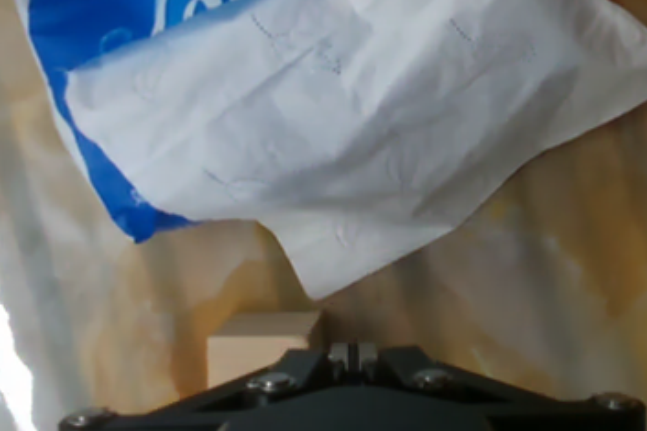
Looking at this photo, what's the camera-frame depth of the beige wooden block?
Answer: Measured from the camera, the beige wooden block is 24.2 cm away.
